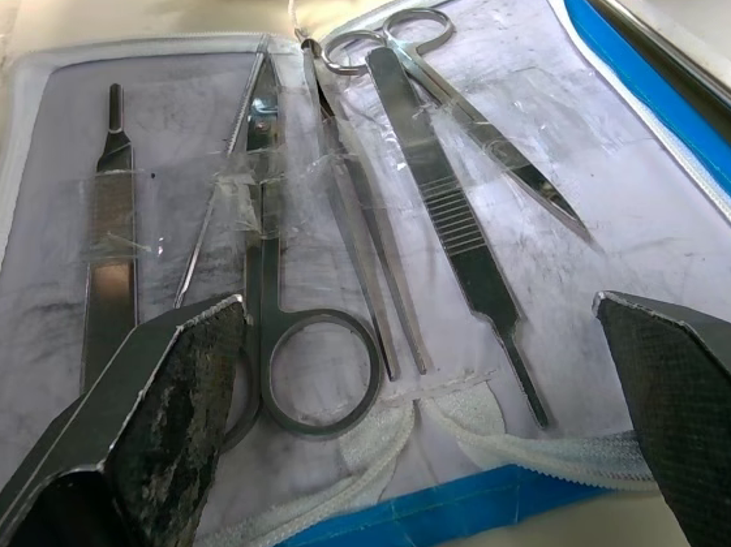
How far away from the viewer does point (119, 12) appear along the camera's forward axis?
0.21m

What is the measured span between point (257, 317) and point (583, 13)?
0.13m

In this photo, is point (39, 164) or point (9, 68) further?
point (9, 68)

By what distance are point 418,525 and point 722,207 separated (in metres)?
0.09

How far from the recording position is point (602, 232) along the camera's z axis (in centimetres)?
11.2

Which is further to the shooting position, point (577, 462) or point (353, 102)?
point (353, 102)

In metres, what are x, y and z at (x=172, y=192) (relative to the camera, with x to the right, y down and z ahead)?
(-0.048, -0.020, 0.128)

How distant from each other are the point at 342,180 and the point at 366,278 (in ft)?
0.10

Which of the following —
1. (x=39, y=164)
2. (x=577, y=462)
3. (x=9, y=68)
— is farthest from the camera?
(x=9, y=68)

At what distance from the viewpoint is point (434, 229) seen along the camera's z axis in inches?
4.63

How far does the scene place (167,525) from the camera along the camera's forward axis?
0.07 metres

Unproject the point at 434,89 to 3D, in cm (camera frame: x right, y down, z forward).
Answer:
(2.0, -5.3, 14.6)

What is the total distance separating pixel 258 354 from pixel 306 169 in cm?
5.1

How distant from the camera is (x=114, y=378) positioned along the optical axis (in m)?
0.06

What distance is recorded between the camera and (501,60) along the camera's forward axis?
0.495 feet

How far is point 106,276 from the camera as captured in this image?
113 millimetres

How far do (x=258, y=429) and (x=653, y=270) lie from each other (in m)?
0.09

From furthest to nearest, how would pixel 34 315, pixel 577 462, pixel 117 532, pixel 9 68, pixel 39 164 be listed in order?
pixel 9 68 → pixel 39 164 → pixel 34 315 → pixel 577 462 → pixel 117 532

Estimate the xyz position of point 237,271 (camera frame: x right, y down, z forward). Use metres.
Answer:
(-0.028, 0.000, 0.114)

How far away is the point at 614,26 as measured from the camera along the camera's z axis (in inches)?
6.16

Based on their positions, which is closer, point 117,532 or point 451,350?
point 117,532

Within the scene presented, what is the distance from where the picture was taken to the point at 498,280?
10.8cm

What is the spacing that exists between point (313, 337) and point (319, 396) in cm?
1.3
